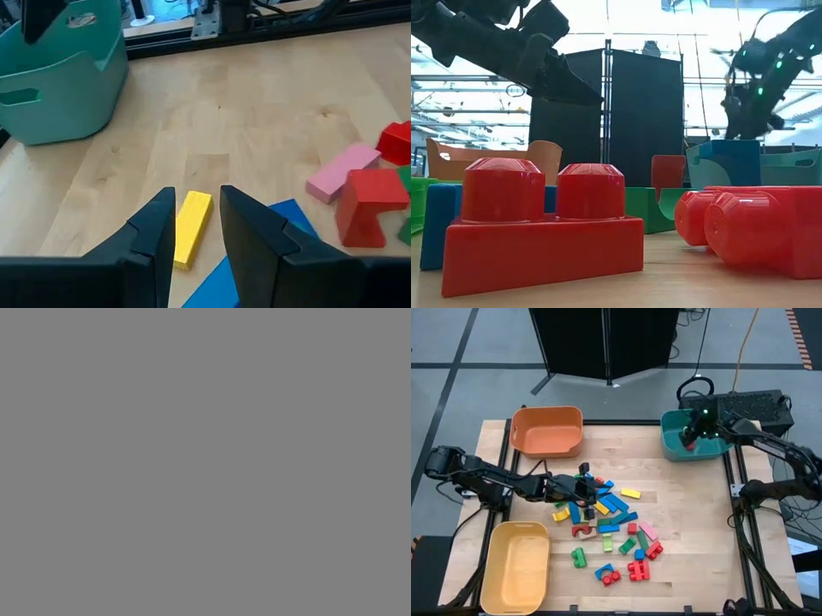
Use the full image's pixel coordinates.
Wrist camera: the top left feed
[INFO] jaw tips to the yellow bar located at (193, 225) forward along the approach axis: 119 millimetres
